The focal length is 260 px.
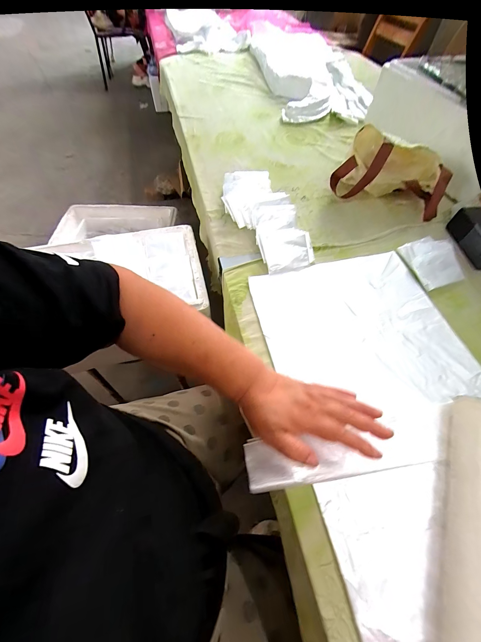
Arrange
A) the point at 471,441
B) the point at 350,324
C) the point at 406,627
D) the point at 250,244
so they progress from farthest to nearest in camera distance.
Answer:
the point at 250,244, the point at 350,324, the point at 471,441, the point at 406,627

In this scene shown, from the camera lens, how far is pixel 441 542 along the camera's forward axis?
0.290 metres

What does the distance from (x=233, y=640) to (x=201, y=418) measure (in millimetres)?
262

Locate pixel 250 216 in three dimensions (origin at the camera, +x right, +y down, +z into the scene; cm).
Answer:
(2.2, -22.5, 56.7)

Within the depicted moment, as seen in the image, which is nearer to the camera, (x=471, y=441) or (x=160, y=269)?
(x=471, y=441)

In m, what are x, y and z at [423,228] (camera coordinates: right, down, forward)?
(0.402, -0.202, 0.575)

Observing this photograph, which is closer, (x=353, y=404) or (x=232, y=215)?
(x=353, y=404)

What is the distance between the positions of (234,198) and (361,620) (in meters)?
0.666

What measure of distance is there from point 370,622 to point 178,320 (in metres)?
0.362

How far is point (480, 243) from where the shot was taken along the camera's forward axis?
0.494 meters

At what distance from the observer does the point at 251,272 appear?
1.681 feet

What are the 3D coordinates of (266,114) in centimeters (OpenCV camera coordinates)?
(9.0, -72.7, 92.2)

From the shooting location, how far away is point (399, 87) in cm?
75.7

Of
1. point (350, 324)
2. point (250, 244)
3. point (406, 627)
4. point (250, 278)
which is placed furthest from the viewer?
point (250, 244)

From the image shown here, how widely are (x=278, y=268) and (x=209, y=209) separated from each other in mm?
247

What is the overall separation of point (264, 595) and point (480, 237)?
2.274 feet

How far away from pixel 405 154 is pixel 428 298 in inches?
13.00

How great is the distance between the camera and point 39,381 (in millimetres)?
176

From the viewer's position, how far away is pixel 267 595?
14.31 inches

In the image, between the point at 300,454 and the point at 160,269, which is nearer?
the point at 300,454

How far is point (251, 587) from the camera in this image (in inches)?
14.52

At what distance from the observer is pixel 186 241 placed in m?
0.613

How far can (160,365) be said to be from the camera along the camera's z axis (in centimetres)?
32.6
